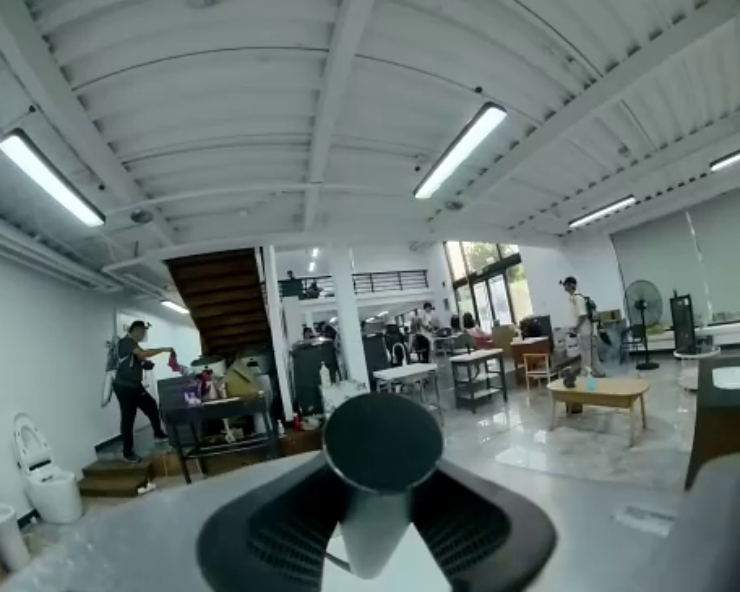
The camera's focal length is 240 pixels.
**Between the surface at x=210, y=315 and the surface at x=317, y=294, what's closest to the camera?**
The surface at x=210, y=315

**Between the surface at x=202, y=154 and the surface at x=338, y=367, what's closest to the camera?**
The surface at x=202, y=154

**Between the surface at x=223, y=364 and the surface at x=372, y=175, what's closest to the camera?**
The surface at x=372, y=175

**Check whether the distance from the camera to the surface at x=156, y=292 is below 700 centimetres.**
Yes

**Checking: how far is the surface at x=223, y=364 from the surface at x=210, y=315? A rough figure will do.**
96 centimetres

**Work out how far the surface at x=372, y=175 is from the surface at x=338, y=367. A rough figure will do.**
231 centimetres

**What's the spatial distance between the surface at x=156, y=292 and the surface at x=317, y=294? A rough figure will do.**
352 centimetres

